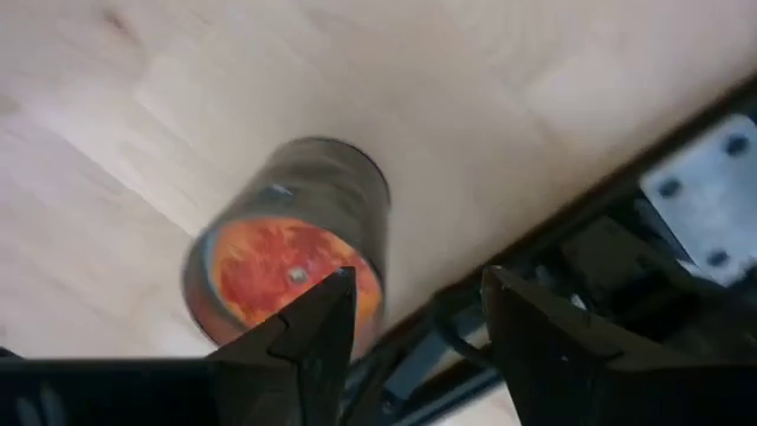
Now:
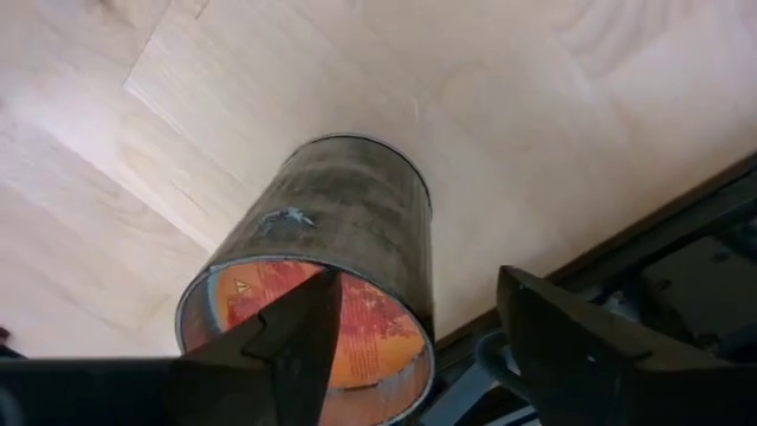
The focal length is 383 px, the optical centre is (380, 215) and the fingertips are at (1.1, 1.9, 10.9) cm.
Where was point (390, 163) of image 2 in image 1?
[356, 159]
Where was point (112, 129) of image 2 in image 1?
[118, 132]
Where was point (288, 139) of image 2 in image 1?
[272, 142]
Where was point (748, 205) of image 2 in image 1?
[631, 192]
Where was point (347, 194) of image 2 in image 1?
[321, 178]
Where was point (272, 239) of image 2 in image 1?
[263, 204]
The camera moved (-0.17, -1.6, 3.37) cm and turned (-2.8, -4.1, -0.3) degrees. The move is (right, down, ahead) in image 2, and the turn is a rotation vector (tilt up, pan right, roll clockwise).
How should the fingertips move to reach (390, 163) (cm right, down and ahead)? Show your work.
Match in image 1: (356, 159)
Lens distortion: small
With the camera's turn undone = (356, 159) rotated by (2.8, 4.1, 0.3) degrees = (384, 140)
Shift in y = 140 - 163 = -23 px
Pixels from centre = 140 - 215 = -75 px
Depth = (focal length * move down - pixels from centre * move ahead) / shift = (383 * (-1.6) - (-75) * 3.37) / (-23) = (-612.8 - (-252.75)) / (-23) = -360.05 / (-23) = 15.7 cm
Right of the camera = (x - centre x) * depth / focal length = (390 - 380) * 15.7 / 383 = 0.4 cm
Down from the camera = (y - centre y) * depth / focal length = (163 - 215) * 15.7 / 383 = -2.1 cm
From the fingertips = (right, down, depth) - fingertips = (0.4, -2.1, 15.7) - (1.1, 1.9, 10.9) = (-0.7, -4.0, 4.8) cm
Would closing now pinch that exact spot? no
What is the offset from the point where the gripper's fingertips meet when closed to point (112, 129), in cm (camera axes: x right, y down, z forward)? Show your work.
Match in image 1: (118, 132)
Lens distortion: small
With the camera's turn undone = (118, 132) rotated by (2.8, 4.1, 0.3) degrees = (154, 115)
Shift in x = 154 - 112 = 42 px
Pixels from centre = 154 - 380 = -226 px
Depth = (focal length * move right - pixels from centre * move ahead) / shift = (383 * (-0.17) - (-226) * 3.37) / 42 = (-65.11 - (-761.62)) / 42 = 696.51 / 42 = 16.6 cm
Right of the camera: about -11.8 cm
Down from the camera: about -3.8 cm
From the fingertips = (right, down, depth) - fingertips = (-11.8, -3.8, 16.6) - (1.1, 1.9, 10.9) = (-12.9, -5.7, 5.7) cm
Would closing now pinch that exact spot? no
